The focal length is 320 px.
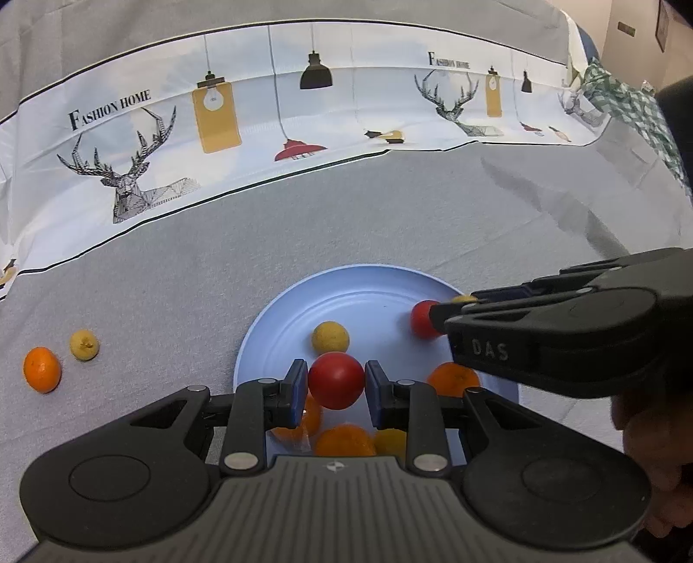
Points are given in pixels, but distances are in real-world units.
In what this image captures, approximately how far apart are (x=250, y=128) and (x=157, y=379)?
0.395 m

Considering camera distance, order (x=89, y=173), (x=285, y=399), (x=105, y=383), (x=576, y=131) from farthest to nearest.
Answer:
(x=576, y=131) > (x=89, y=173) > (x=105, y=383) > (x=285, y=399)

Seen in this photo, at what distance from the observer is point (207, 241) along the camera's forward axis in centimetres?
31.3

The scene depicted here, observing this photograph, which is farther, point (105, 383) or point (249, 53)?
point (249, 53)

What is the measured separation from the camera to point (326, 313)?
258 millimetres

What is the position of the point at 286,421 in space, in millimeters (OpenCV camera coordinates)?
(-18, 45, 102)

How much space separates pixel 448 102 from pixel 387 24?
0.222 m

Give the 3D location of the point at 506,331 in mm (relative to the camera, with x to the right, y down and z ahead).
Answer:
(52, 13, 89)

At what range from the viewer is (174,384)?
0.215 meters

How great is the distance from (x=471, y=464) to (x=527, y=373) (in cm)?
4.1

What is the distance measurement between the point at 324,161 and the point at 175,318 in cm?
29.0

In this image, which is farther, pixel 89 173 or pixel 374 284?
pixel 89 173

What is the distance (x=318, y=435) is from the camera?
0.617 ft

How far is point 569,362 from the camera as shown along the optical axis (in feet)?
0.216

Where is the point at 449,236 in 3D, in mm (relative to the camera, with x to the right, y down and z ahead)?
(123, -60, 340)

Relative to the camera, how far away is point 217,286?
27.8 cm

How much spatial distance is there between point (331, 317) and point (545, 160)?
0.583 m

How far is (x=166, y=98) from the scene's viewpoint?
35.6cm

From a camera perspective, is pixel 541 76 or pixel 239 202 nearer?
pixel 239 202

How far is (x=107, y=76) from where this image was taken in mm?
282

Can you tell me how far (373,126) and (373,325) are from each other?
0.406 m

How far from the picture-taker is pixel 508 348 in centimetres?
9.1

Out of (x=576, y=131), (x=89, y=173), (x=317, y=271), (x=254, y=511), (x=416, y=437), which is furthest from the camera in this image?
(x=576, y=131)
